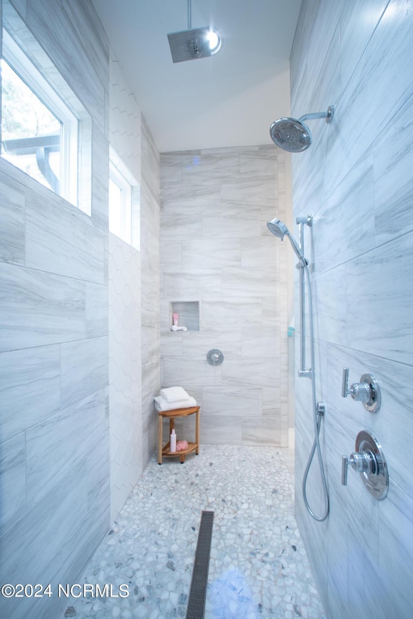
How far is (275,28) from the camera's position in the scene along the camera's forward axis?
63.5 inches

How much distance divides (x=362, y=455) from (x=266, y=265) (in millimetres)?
2108

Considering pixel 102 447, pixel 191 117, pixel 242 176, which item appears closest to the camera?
pixel 102 447

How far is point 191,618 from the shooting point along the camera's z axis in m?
1.16

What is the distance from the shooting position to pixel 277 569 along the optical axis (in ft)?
4.53

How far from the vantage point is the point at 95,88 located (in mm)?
1498

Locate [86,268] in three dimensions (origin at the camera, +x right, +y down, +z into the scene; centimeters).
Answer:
(-58, -20, 139)

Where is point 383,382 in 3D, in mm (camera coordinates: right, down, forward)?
(437, 181, 712)

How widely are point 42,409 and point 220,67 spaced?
2180mm

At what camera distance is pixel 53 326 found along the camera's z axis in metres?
1.14

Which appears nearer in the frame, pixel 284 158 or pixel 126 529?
pixel 126 529

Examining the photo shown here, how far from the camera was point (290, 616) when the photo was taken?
1161 millimetres

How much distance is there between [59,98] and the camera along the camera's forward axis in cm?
133

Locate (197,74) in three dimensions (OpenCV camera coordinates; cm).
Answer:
(-6, -154, 189)

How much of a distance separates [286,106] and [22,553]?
116 inches

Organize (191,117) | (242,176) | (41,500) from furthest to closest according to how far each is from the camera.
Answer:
(242,176), (191,117), (41,500)

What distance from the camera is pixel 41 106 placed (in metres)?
1.27

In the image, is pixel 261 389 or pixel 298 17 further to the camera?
pixel 261 389

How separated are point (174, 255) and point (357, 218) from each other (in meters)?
2.08

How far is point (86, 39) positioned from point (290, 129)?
1196 mm

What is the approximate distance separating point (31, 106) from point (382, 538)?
190 cm

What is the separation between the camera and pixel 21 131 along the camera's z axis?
1134 millimetres

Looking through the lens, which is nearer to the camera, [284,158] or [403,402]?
[403,402]
